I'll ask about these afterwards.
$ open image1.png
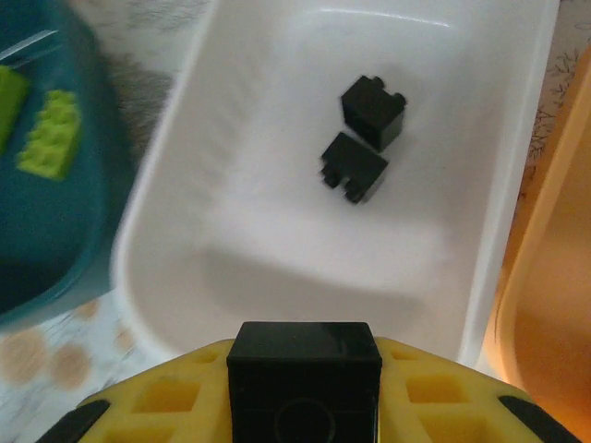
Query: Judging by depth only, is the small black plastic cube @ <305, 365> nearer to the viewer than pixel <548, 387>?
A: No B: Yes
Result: B
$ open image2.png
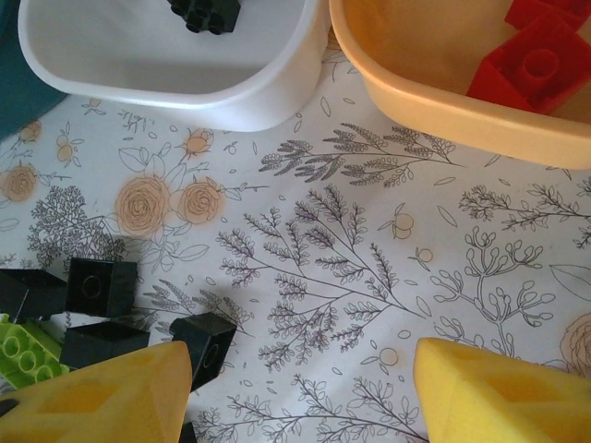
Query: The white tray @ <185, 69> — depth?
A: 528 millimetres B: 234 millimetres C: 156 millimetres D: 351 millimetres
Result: B
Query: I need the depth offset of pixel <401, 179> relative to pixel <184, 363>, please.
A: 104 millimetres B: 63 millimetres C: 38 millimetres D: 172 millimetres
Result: A
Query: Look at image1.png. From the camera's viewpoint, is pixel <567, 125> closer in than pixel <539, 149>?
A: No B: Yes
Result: B
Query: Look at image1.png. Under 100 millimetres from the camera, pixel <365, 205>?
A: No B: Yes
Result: A
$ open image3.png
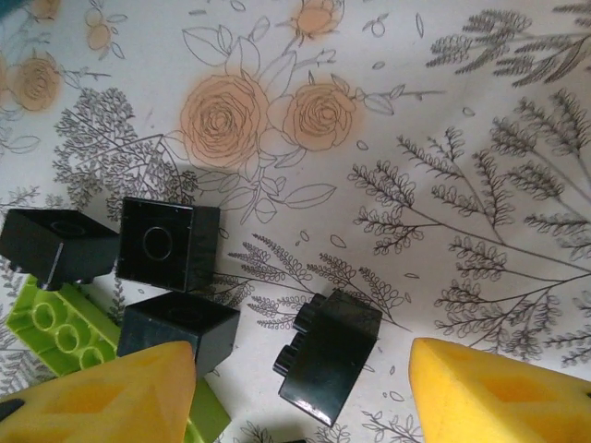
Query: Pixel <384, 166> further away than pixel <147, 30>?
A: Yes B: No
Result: B
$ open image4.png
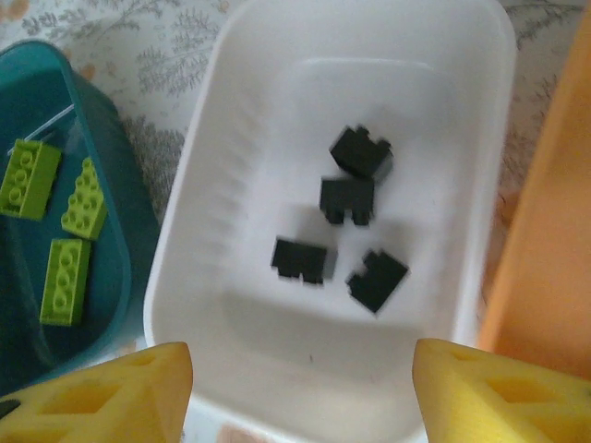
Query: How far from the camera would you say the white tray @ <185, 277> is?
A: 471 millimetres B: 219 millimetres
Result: B
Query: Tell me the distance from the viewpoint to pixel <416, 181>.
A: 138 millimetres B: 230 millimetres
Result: B
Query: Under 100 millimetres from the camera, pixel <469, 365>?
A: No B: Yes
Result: B
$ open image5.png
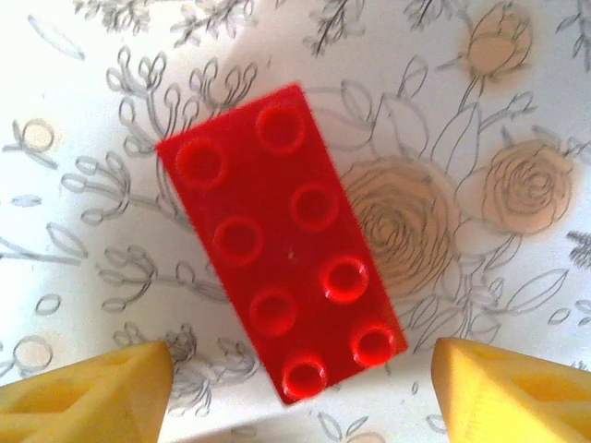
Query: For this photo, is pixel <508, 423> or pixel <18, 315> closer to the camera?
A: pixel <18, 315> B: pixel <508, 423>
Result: B
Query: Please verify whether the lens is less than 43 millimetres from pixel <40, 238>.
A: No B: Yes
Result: A
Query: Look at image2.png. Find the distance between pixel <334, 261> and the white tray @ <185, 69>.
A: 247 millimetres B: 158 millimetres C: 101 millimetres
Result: B
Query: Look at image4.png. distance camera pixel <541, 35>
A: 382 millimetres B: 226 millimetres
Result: B
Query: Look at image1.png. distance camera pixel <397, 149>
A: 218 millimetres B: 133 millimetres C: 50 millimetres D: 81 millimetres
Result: A
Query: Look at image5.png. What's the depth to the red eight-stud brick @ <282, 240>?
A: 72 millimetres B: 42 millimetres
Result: A
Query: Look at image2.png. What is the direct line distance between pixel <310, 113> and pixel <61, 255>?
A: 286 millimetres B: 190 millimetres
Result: B
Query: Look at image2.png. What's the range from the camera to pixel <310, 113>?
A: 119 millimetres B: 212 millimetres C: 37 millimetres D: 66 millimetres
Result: B
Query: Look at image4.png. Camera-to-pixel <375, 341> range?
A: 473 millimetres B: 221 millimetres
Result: B
